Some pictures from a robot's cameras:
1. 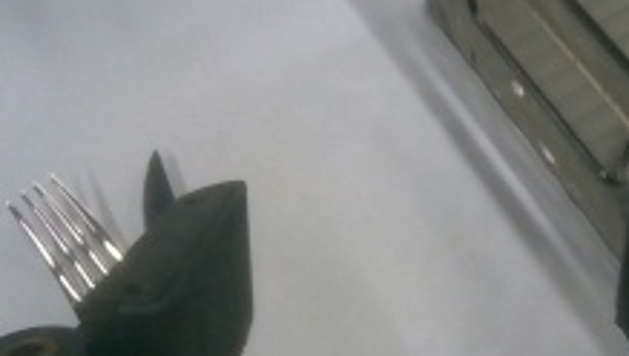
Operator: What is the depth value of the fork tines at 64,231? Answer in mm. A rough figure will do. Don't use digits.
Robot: Two hundred thirty-four millimetres
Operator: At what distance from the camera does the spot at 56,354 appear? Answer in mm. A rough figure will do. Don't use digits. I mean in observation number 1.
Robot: Sixty-six millimetres
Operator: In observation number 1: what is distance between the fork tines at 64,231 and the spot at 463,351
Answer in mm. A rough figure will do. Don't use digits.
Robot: One hundred forty-seven millimetres
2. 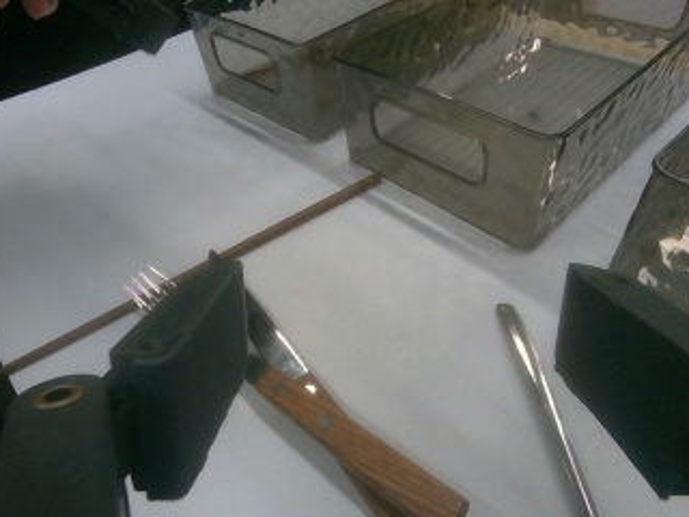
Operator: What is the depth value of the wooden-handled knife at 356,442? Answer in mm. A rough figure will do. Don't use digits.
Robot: One hundred seventy-seven millimetres
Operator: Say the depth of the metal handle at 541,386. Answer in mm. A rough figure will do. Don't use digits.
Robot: Two hundred six millimetres
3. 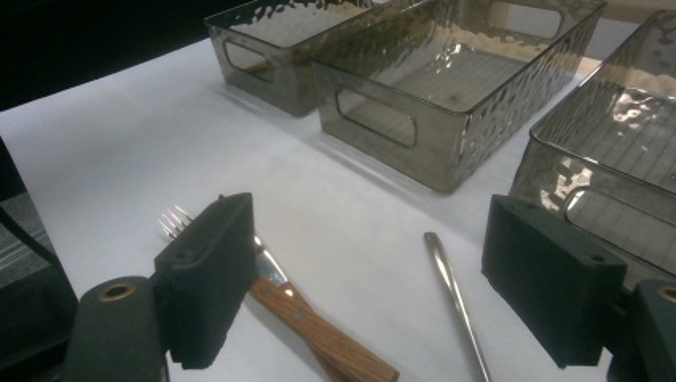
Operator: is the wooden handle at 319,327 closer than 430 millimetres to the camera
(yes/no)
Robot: Yes
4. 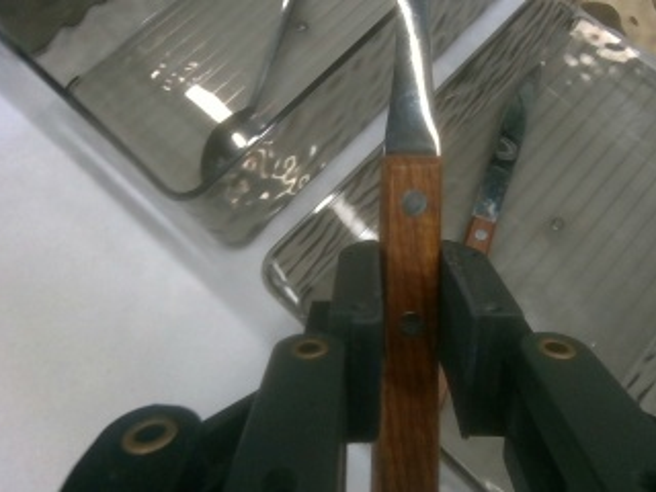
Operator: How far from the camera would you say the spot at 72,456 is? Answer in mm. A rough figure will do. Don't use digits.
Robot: Two hundred twenty-one millimetres
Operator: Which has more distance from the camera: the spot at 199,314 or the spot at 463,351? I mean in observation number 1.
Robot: The spot at 463,351
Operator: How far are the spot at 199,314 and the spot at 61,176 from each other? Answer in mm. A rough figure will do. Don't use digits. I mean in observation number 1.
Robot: One hundred eighty-six millimetres
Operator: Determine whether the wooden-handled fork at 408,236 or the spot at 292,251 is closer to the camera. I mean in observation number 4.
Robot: The wooden-handled fork at 408,236
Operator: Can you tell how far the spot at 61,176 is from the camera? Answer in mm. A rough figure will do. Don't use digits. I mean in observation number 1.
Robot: Two hundred forty-four millimetres
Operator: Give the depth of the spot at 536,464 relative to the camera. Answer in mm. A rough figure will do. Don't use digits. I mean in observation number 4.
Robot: Fifty-nine millimetres
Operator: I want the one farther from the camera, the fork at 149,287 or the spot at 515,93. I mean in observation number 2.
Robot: The spot at 515,93
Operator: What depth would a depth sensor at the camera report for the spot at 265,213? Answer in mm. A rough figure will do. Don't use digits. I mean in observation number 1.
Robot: Two hundred twenty-eight millimetres
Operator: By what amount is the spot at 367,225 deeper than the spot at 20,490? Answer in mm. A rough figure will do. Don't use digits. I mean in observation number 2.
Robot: Two hundred forty-three millimetres
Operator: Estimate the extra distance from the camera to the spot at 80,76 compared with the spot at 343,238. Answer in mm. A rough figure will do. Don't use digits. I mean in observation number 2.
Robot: Two hundred one millimetres
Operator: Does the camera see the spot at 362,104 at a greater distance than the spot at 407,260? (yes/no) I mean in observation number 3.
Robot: Yes
